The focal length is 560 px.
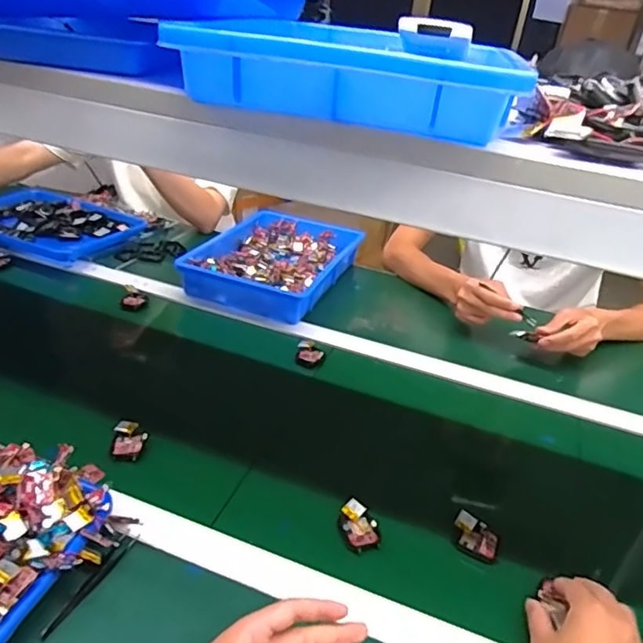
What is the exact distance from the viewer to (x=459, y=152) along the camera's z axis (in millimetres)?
334

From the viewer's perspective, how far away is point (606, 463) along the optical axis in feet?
2.393

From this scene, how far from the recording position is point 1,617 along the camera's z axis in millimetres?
439

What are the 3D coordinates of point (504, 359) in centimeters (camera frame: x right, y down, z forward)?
(31.6, 6.6, 97.3)

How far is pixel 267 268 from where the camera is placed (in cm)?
104.1

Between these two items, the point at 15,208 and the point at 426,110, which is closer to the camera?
the point at 426,110

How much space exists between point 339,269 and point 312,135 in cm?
69.4

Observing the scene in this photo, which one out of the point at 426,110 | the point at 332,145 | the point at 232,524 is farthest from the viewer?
the point at 232,524

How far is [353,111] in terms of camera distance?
0.338 metres

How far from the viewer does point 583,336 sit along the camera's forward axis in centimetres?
86.0

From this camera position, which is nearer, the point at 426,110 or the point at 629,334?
the point at 426,110

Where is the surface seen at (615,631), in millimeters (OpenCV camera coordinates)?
(232, 244, 444)

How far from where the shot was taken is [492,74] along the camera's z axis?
30.2 centimetres

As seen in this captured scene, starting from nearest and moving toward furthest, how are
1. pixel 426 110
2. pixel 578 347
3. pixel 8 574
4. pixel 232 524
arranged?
pixel 426 110, pixel 8 574, pixel 232 524, pixel 578 347

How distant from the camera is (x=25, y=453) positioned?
1.848 feet

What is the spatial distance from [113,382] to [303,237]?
505 mm

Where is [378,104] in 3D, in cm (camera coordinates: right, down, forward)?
(3.3, -12.7, 33.0)

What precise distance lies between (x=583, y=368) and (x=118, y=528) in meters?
0.824

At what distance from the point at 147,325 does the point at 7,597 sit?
848 millimetres

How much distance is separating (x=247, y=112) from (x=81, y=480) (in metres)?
0.395

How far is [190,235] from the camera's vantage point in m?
1.204

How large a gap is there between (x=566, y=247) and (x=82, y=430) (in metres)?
0.767

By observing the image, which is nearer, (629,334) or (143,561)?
(143,561)
